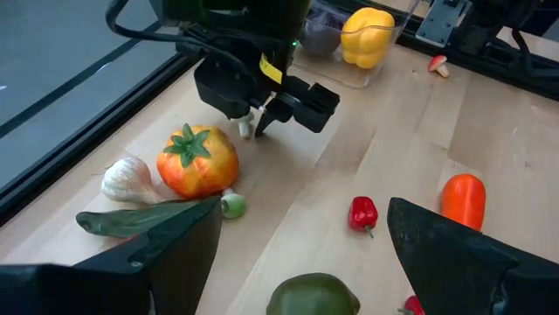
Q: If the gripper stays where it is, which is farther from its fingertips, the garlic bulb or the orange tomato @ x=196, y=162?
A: the garlic bulb
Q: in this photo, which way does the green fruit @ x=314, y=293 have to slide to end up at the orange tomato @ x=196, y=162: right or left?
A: left
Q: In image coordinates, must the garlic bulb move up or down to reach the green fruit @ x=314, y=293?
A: down
